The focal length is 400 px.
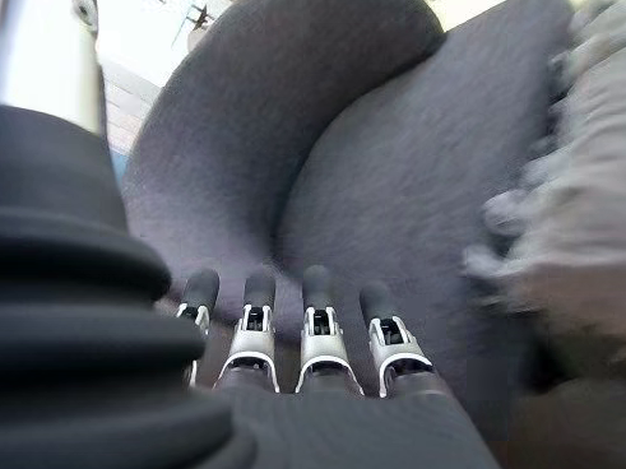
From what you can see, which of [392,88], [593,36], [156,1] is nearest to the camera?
[593,36]

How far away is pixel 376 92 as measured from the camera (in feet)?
2.63

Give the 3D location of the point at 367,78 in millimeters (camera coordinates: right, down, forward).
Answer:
(110, -322, 804)

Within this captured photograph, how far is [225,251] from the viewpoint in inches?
29.38

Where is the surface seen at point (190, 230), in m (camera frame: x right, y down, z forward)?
(-0.248, -0.010, 0.783)

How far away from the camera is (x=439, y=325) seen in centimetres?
47.0

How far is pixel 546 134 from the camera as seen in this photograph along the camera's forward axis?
0.51 metres

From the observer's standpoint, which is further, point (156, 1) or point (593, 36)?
point (156, 1)

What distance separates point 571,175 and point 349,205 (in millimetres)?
317

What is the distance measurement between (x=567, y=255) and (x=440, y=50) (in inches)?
16.59

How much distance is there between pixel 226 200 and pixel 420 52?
49.9cm

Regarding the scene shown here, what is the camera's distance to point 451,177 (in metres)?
0.52

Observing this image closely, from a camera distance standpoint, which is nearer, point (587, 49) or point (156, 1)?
point (587, 49)

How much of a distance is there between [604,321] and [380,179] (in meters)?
0.32

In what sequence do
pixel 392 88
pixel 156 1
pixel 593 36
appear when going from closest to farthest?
pixel 593 36, pixel 392 88, pixel 156 1

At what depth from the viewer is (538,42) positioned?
0.53m

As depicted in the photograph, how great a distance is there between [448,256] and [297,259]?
0.34 m

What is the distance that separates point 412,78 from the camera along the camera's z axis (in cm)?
69.5

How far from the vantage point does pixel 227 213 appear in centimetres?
88.1

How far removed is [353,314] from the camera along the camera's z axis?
1.893ft

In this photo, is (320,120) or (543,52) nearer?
(543,52)

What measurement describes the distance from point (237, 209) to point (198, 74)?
341 millimetres

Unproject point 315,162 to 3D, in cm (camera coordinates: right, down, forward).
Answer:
(0.4, -17.0, 91.4)
